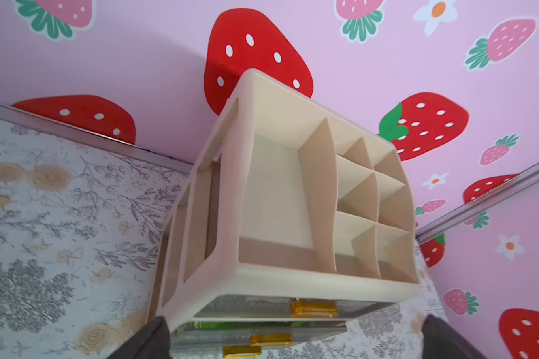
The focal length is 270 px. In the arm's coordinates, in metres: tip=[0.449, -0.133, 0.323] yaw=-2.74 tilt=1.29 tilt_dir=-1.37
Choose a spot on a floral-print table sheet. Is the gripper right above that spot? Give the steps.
Floral-print table sheet: at (47, 210)
Where the gripper would land: below the image
Gap right in the image ≈ -0.168 m
Gap up in the image ≈ 0.169 m
Image right, in the arm's axes = (cos(yaw), sin(yaw)) = (cos(-2.74), sin(-2.74)) = (-0.920, -0.391)
Image up, in the arm's axes = (-sin(yaw), cos(yaw)) = (0.391, -0.920)
Move = gap right × image right + gap up × image up = -0.168 × (-0.920, -0.391) + 0.169 × (0.391, -0.920) = (0.221, -0.090) m
New position = tip + move = (0.449, -0.133) + (0.221, -0.090) = (0.670, -0.223) m
Length of the move = √(0.221² + (-0.090)²) = 0.239 m
Lined up (within 0.02 m)? 0.239 ≥ 0.02, so no
